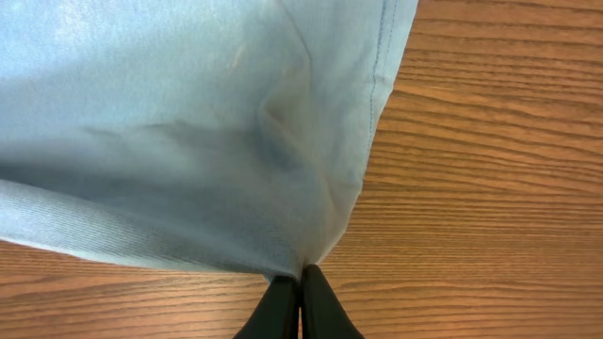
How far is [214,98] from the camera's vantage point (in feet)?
0.627

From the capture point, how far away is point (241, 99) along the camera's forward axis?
19.2 cm

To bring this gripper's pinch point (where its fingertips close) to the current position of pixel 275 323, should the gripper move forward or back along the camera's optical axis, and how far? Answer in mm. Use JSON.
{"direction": "back", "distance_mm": 36}

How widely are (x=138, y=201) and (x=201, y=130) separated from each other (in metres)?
0.062

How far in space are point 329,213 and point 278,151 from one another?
58 millimetres

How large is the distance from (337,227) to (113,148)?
162 mm

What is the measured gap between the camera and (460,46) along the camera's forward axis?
0.197 m

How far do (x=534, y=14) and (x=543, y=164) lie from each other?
4.40 inches

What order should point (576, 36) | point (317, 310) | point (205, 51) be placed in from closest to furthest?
point (317, 310) < point (205, 51) < point (576, 36)

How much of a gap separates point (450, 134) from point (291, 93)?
0.119m

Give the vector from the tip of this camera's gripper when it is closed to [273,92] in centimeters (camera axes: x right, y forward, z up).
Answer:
(-1.6, 9.7, 8.2)

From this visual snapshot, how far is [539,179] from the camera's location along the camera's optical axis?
0.241 m

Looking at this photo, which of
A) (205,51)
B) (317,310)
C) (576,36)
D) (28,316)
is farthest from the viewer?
(28,316)

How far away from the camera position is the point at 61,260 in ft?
0.740

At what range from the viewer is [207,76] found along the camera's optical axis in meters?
0.186

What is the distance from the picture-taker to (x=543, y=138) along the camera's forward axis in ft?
0.748

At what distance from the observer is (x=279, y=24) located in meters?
0.180

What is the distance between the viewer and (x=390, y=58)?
0.632 feet

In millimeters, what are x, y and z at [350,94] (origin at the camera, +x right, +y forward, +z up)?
(34, 198, 48)

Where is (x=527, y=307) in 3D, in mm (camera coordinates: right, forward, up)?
(222, 294, -135)

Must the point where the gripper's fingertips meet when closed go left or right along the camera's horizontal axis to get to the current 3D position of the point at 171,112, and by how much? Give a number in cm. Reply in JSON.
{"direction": "left", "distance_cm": 8.0}

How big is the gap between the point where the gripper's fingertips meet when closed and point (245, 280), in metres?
0.170

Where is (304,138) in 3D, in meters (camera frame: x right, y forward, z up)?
(0.004, 0.204, 0.019)

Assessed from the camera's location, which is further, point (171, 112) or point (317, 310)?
point (171, 112)

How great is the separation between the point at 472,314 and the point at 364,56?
0.868 feet

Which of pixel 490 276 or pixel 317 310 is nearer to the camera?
pixel 317 310
